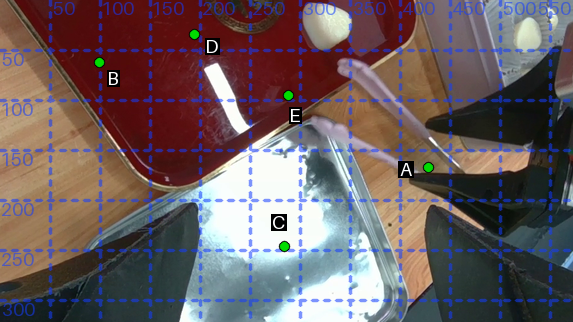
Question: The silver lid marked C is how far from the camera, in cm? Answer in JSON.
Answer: {"estimate_cm": 27.9}

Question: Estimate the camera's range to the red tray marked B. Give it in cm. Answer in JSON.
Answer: {"estimate_cm": 22.5}

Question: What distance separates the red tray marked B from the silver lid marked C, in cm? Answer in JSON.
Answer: {"estimate_cm": 16.1}

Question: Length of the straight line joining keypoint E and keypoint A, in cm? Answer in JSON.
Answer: {"estimate_cm": 14.9}

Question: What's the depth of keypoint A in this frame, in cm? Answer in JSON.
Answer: {"estimate_cm": 34.3}

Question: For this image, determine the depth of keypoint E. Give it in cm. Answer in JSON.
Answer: {"estimate_cm": 27.7}

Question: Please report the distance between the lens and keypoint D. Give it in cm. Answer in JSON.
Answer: {"estimate_cm": 24.7}

